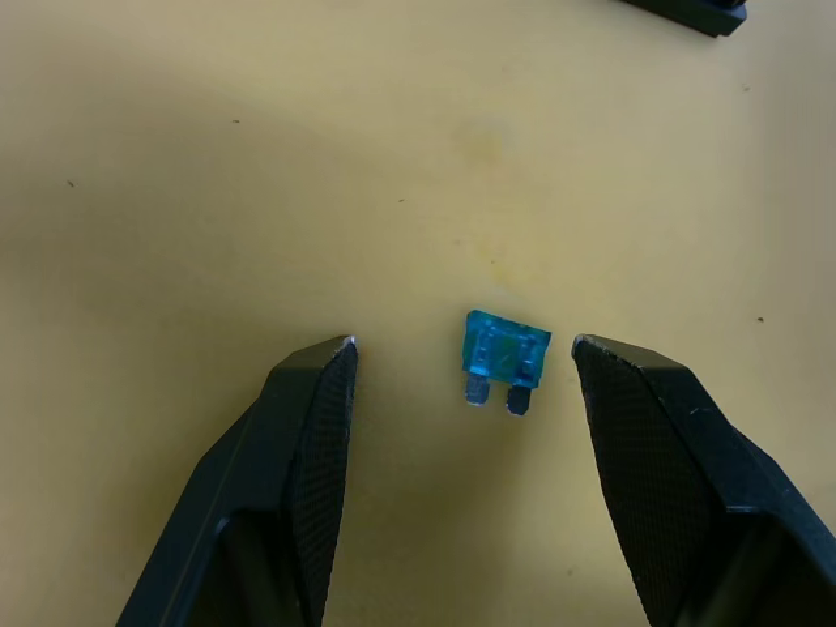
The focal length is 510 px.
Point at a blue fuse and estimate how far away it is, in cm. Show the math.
Position in the image: (500, 358)
Edge pixels: (462, 354), (541, 373)
Span in the image = √((541 − 462)² + (373 − 354)²) = 81 px
Real span ≈ 1.7 cm
Distance from the camera = focal length × real span / span in the image = 510 × 1.7 / 81 = 10.7 cm
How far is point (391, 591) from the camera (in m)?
0.085
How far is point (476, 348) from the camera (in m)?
0.103
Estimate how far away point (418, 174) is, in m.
0.119
